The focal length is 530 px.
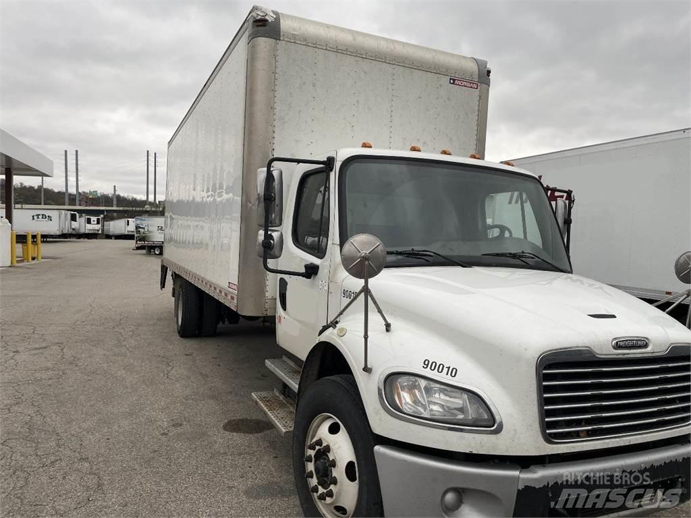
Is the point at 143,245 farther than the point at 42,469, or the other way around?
the point at 143,245

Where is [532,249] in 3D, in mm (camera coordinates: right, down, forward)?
(1336, -65, 3793)

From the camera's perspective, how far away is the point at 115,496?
11.7ft

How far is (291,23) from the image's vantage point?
4.66 m

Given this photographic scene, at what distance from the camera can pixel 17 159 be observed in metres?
23.4

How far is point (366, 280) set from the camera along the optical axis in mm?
2682

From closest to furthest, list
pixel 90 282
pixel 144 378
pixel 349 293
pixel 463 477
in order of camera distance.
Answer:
pixel 463 477 < pixel 349 293 < pixel 144 378 < pixel 90 282

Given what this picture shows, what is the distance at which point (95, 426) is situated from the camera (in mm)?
4773

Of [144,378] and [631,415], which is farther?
[144,378]

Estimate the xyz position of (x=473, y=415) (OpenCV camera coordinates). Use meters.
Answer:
(0.56, 0.69, 2.33)

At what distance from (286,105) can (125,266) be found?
21389 mm

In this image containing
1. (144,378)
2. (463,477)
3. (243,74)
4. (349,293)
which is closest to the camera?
(463,477)

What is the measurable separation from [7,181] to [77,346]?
2386 centimetres

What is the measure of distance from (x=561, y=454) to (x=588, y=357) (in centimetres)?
46

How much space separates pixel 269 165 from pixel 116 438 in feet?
9.05

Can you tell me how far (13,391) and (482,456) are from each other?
5362 mm

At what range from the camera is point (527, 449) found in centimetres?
228

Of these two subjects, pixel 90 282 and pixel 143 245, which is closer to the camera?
pixel 90 282

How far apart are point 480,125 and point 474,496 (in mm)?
4164

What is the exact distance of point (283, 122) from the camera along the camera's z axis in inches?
184

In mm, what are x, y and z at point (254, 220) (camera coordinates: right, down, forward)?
(-831, -347, 4816)

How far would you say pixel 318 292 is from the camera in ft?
12.5

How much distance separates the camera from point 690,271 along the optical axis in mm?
3438
